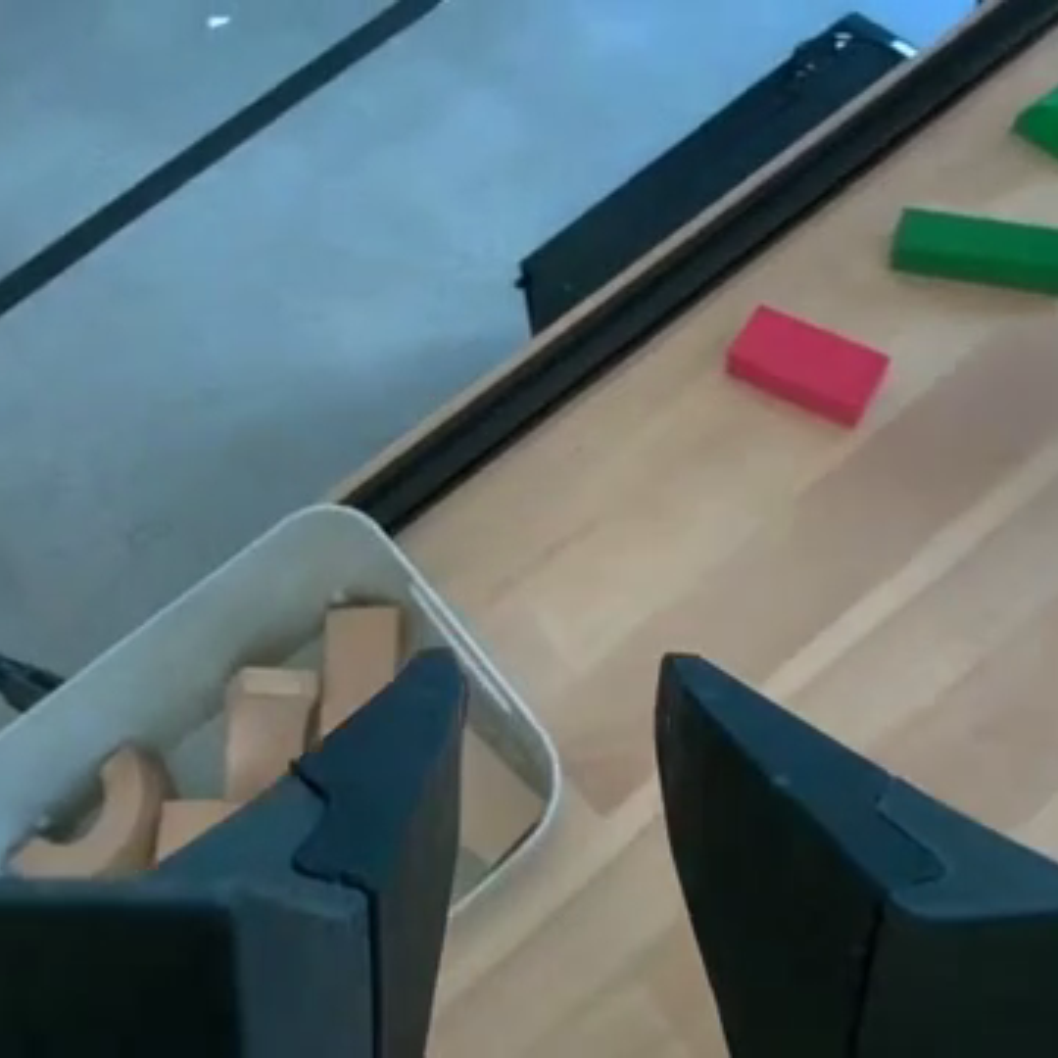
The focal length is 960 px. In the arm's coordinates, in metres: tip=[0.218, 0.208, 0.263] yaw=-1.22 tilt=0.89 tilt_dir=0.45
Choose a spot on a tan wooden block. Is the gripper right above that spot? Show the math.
Tan wooden block: at (271, 692)
Where the gripper would land: (594, 973)
Gap right in the image ≈ -0.115 m
Gap up in the image ≈ 0.095 m
Image right, in the arm's axes = (cos(yaw), sin(yaw)) = (cos(-1.22), sin(-1.22)) = (0.344, -0.939)
Image up, in the arm's axes = (-sin(yaw), cos(yaw)) = (0.939, 0.344)
Move = gap right × image right + gap up × image up = -0.115 × (0.344, -0.939) + 0.095 × (0.939, 0.344) = (0.050, 0.141) m
Goal = tip + move = (0.218, 0.208) + (0.050, 0.141) = (0.268, 0.349) m
Length of the move = √(0.050² + 0.141²) = 0.150 m
Lined up (within 0.02 m)? 0.150 ≥ 0.02, so no
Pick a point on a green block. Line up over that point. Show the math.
Green block: at (988, 251)
Where the gripper would land: (594, 973)
Gap right in the image ≈ 0.188 m
Gap up in the image ≈ 0.278 m
Image right, in the arm's axes = (cos(yaw), sin(yaw)) = (cos(-1.22), sin(-1.22)) = (0.344, -0.939)
Image up, in the arm's axes = (-sin(yaw), cos(yaw)) = (0.939, 0.344)
Move = gap right × image right + gap up × image up = 0.188 × (0.344, -0.939) + 0.278 × (0.939, 0.344) = (0.326, -0.081) m
Goal = tip + move = (0.218, 0.208) + (0.326, -0.081) = (0.544, 0.127) m
Length of the move = √(0.326² + (-0.081)²) = 0.336 m
Lined up to begin with (within 0.02 m)? 0.336 ≥ 0.02, so no
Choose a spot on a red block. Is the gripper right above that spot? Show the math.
Red block: at (800, 362)
Where the gripper would land: (594, 973)
Gap right in the image ≈ 0.102 m
Gap up in the image ≈ 0.232 m
Image right, in the arm's axes = (cos(yaw), sin(yaw)) = (cos(-1.22), sin(-1.22)) = (0.344, -0.939)
Image up, in the arm's axes = (-sin(yaw), cos(yaw)) = (0.939, 0.344)
Move = gap right × image right + gap up × image up = 0.102 × (0.344, -0.939) + 0.232 × (0.939, 0.344) = (0.253, -0.016) m
Goal = tip + move = (0.218, 0.208) + (0.253, -0.016) = (0.471, 0.192) m
Length of the move = √(0.253² + (-0.016)²) = 0.254 m
Lined up (within 0.02 m)? 0.254 ≥ 0.02, so no
